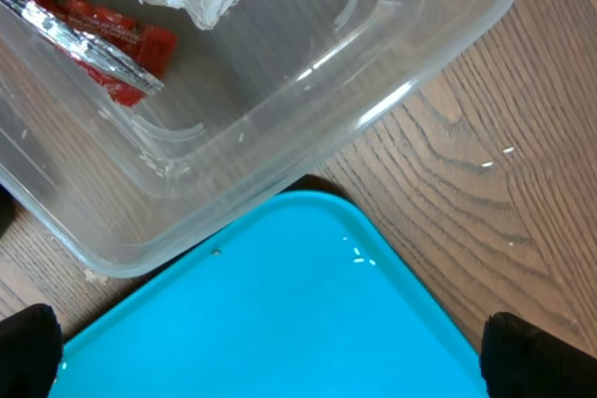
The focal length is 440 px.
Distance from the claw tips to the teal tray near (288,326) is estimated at 214 millimeters.
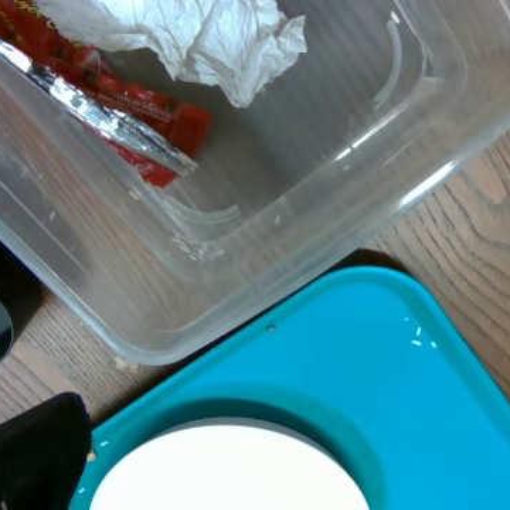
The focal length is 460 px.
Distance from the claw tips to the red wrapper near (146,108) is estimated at 169 millimeters.
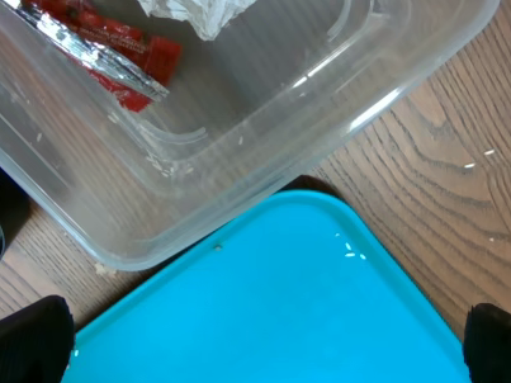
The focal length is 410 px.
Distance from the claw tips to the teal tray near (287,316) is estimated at 215 millimeters.
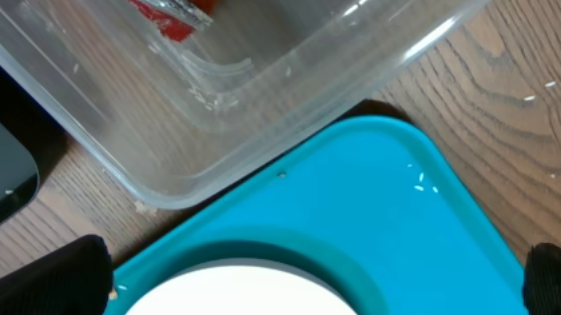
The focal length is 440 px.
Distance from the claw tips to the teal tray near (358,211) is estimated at 198 millimeters.
